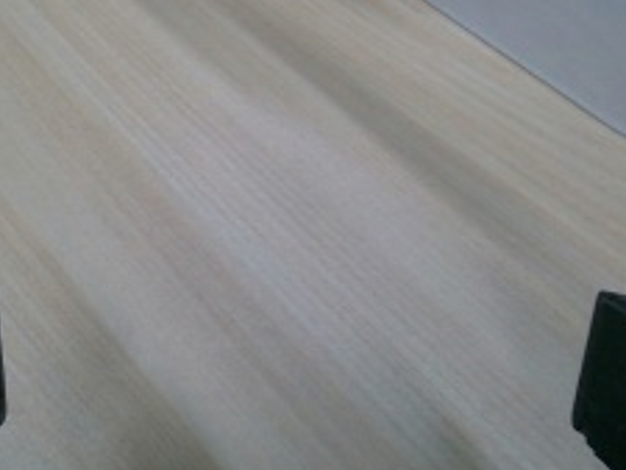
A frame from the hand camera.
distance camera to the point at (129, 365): 12.4 centimeters.
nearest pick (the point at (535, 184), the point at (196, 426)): The point at (196, 426).
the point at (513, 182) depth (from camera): 15.5 centimeters.
